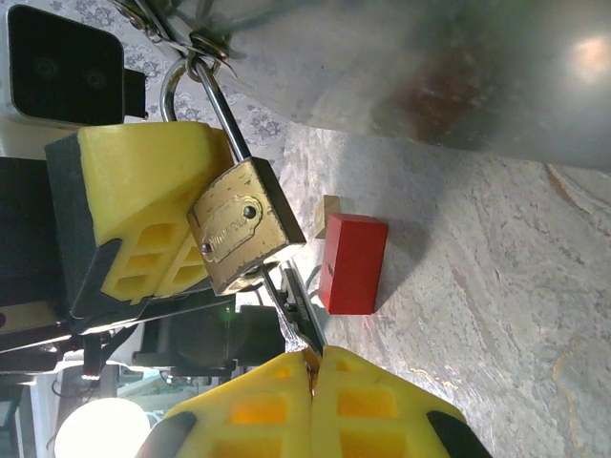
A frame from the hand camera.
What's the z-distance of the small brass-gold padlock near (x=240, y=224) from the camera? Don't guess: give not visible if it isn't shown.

about 92 mm

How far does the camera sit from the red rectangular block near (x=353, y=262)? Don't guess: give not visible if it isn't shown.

about 224 mm

